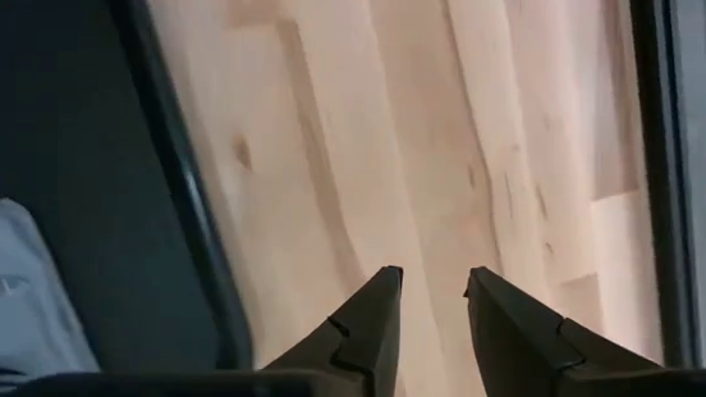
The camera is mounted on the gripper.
Tell me whether the small grey cloth at pixel (42, 348) is left or right of the end effector.
Answer:
Left.
Along the direction of approach, how far does the small grey cloth at pixel (42, 348) lie ahead of the tips?
Answer:
0.082m.
